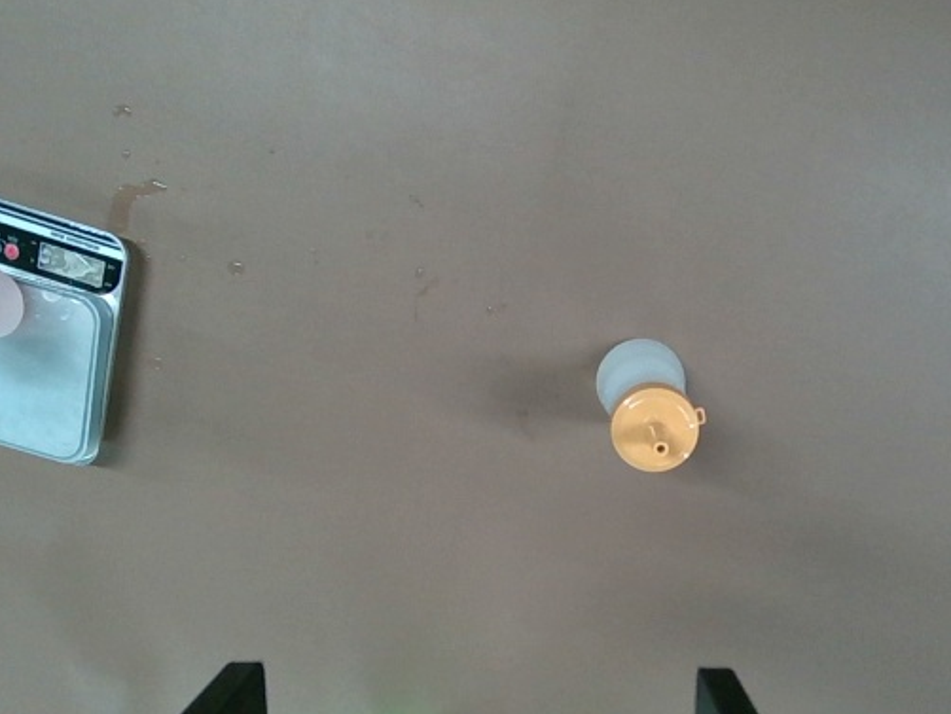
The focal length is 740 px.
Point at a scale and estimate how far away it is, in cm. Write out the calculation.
Location: (27, 392)
Opposite edges: (7, 446), (43, 214)
Size in pixels = √((43 - 7)² + (446 - 214)²) = 235 px
Physical size ≈ 19.7 cm
Depth = focal length · physical size / size in pixels = 740 · 19.7 / 235 = 62.0 cm
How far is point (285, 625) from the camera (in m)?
0.678
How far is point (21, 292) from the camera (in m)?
0.582
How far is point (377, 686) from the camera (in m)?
0.686
